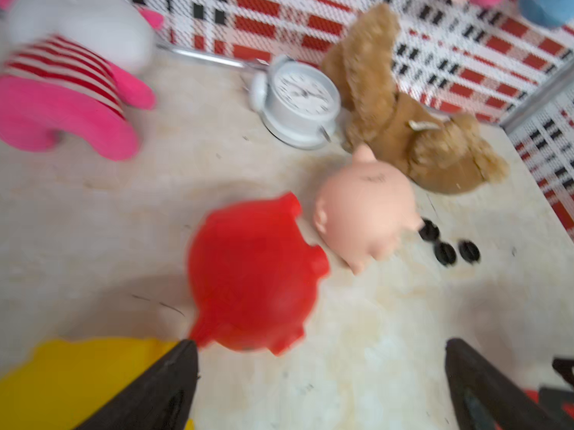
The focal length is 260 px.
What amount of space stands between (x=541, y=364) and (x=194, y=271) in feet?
1.490

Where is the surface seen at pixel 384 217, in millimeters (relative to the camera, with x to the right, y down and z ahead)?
(96, 2, 244)

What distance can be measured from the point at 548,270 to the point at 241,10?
2.182 feet

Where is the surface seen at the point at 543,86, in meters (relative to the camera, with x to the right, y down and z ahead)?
(0.625, -0.293, 0.544)

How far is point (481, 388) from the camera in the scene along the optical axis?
6.9 cm

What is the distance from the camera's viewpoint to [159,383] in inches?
3.15

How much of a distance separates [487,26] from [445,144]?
0.371 meters

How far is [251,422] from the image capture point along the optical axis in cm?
22.5

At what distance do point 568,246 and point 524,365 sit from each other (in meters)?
0.315

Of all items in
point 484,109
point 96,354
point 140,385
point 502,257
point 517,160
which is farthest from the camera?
point 484,109

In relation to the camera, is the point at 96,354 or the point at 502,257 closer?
the point at 96,354

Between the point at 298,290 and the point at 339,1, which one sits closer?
the point at 298,290

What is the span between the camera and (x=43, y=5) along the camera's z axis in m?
0.274

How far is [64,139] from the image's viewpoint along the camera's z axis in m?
0.299

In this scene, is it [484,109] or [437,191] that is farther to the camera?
[484,109]

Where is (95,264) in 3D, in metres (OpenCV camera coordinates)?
(-0.167, 0.041, 0.253)

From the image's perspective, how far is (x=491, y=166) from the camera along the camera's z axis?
1.032 ft

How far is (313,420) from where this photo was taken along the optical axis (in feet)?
0.769

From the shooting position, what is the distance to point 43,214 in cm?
26.2

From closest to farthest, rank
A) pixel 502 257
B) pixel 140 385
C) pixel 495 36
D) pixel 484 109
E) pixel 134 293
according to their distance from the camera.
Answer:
pixel 140 385, pixel 134 293, pixel 502 257, pixel 495 36, pixel 484 109

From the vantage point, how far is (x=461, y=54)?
0.493 metres

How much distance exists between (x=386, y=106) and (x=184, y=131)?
0.856 feet

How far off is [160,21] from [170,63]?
5.6 cm
